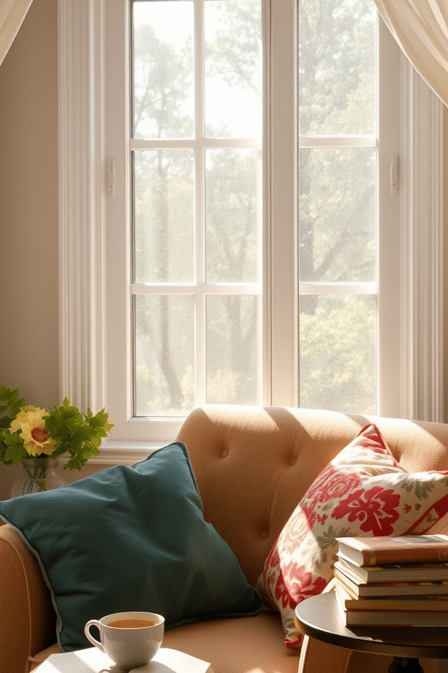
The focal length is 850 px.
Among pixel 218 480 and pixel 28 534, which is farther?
pixel 218 480

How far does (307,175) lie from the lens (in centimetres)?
266

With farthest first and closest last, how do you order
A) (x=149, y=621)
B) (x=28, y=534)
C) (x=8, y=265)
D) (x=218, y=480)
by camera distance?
(x=8, y=265)
(x=218, y=480)
(x=28, y=534)
(x=149, y=621)

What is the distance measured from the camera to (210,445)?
236 centimetres

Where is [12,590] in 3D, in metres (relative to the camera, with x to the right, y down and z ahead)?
(-0.46, 0.55, 1.86)

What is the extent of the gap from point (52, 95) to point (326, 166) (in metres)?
0.90

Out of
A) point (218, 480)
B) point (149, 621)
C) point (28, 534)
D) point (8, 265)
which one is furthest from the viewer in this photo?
point (8, 265)

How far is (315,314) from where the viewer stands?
2.67 meters

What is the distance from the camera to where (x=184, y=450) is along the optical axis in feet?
7.40

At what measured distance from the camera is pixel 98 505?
1.98 m

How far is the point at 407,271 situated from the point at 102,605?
1.33m

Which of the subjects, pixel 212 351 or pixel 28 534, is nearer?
pixel 28 534

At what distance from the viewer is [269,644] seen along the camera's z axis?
189 cm

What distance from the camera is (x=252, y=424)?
2.35 meters

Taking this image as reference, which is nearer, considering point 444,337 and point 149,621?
point 149,621

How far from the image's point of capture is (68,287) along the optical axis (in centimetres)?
266

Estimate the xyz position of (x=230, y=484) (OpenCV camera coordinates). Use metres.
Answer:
(0.02, 0.39, 2.29)

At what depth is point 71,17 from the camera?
2.63m

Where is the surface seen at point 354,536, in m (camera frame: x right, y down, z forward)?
(0.28, 0.42, 1.83)

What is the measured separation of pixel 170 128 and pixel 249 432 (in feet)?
3.39

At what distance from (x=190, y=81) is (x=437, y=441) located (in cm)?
139

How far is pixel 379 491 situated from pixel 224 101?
1.43m

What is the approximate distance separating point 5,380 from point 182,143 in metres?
0.95
